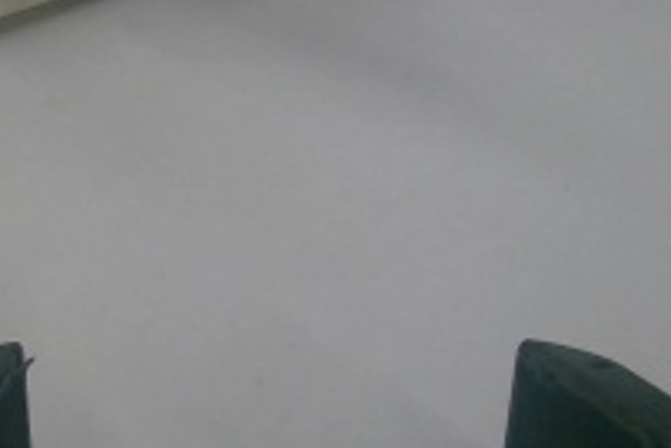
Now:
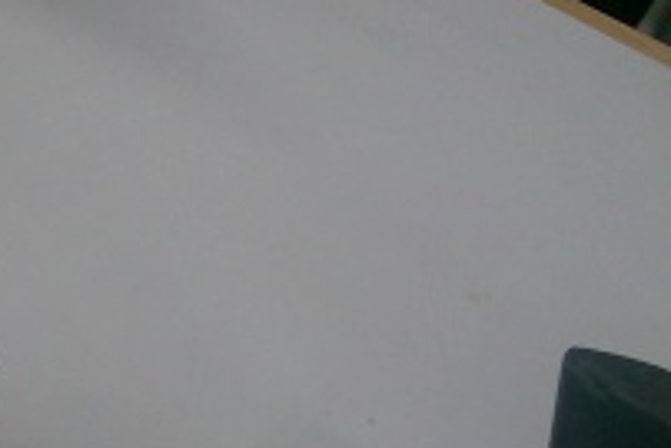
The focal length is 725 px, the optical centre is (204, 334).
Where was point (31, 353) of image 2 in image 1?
out of view
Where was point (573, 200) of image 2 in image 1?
out of view
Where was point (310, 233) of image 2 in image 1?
[659, 308]
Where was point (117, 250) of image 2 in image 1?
[415, 345]
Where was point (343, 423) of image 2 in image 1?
out of view
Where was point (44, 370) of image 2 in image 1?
out of view
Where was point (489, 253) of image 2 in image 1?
out of view
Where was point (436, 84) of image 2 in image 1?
out of view
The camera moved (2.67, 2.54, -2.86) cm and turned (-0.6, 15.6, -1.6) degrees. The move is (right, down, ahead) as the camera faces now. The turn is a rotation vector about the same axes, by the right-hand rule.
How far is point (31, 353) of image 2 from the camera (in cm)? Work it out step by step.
Same point in image 1: out of view, so can't triangulate
Depth by eye ≈ 17.7 cm
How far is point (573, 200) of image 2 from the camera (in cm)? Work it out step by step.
Same point in image 1: out of view, so can't triangulate
Depth by eye ≈ 27.1 cm
